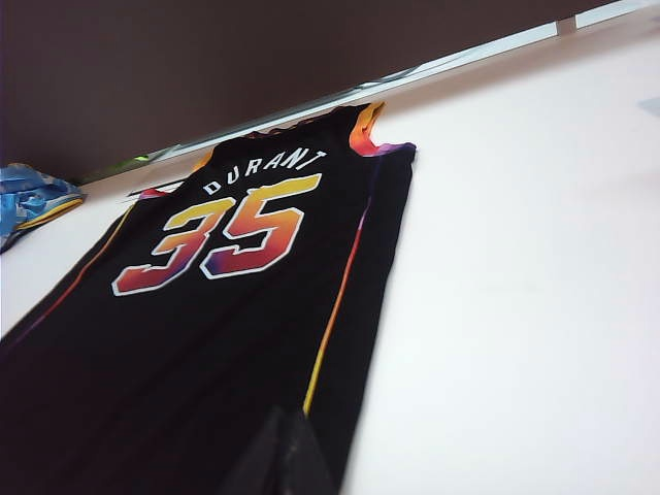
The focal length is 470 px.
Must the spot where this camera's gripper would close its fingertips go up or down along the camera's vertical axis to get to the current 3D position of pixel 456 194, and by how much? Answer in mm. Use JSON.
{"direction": "up", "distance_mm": 82}

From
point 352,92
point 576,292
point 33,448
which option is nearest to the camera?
point 576,292

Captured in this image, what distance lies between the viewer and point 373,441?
0.250 metres

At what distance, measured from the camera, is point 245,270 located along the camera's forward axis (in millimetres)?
438

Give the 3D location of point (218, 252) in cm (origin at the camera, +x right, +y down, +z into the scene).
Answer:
(-12.3, 0.6, 48.9)

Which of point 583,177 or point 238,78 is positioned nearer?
point 583,177

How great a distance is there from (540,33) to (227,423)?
626mm

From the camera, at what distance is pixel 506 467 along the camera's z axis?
215 mm

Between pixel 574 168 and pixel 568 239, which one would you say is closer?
pixel 568 239

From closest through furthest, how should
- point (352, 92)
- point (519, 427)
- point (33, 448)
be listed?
point (519, 427)
point (33, 448)
point (352, 92)

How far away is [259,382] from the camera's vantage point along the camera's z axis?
31.5cm

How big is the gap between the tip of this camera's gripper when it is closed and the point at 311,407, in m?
0.195

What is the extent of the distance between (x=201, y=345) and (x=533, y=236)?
0.262 meters

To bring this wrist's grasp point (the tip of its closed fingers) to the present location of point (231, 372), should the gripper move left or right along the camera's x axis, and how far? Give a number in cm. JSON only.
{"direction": "left", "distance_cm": 6.5}

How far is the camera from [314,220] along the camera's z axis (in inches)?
18.34

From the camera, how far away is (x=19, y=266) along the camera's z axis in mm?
698

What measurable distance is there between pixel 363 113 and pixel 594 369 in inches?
19.62

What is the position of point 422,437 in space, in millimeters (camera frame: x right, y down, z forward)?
(44, 99, 242)

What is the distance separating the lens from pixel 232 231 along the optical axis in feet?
1.699

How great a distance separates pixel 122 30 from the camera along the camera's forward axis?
2.360 feet

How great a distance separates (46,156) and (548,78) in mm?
894

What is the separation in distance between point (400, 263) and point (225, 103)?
53.7cm

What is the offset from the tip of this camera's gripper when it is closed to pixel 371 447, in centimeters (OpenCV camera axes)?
(2.8, 6.9, 15.3)

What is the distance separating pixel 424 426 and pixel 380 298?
108mm

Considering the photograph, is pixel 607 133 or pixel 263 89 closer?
pixel 607 133

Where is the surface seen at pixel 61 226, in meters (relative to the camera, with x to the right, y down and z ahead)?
(-0.455, -0.033, 0.782)

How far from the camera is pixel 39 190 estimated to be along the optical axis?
87.1 cm
